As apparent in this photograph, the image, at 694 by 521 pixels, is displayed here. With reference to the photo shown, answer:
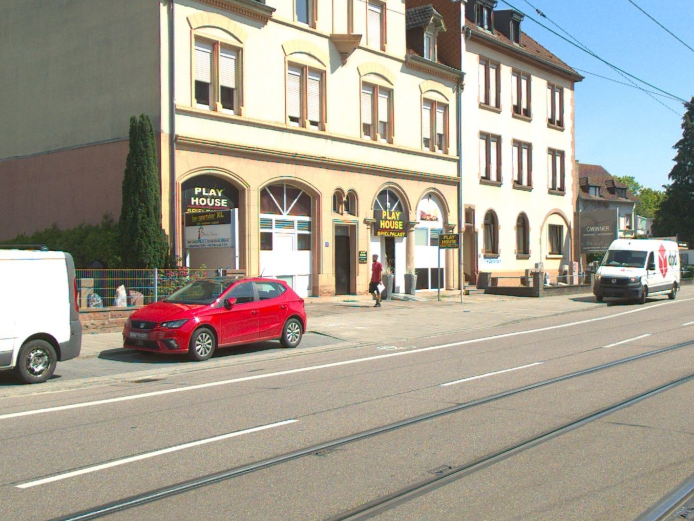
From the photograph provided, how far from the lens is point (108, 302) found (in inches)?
918

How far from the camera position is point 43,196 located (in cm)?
2815

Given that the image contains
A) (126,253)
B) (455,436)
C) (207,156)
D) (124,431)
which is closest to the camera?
(455,436)

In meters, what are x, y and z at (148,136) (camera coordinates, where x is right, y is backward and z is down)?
(-5.58, -23.56, -3.33)

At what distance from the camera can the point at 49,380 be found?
12574 millimetres

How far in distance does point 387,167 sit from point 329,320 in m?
10.2

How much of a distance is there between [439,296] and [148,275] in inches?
504

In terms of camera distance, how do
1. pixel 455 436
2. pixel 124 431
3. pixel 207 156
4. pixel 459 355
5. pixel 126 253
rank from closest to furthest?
pixel 455 436, pixel 124 431, pixel 459 355, pixel 126 253, pixel 207 156

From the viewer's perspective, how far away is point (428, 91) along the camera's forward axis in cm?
3467

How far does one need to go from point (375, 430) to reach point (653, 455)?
2675 millimetres

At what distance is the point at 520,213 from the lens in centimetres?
4089

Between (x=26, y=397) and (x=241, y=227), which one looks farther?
(x=241, y=227)

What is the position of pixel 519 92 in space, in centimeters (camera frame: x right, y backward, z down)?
(866, -4113, -805)

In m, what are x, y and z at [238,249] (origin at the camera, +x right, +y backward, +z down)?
(-2.98, -22.86, -0.29)

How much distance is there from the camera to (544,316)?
85.5 feet

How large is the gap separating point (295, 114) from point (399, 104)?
237 inches

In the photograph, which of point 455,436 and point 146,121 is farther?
point 146,121

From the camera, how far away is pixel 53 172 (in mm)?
27753

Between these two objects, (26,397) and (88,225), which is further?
(88,225)

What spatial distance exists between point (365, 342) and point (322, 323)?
13.2 feet

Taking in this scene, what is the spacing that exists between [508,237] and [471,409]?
31546 millimetres

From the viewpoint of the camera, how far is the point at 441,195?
35461mm

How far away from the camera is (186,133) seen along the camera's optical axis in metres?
24.8
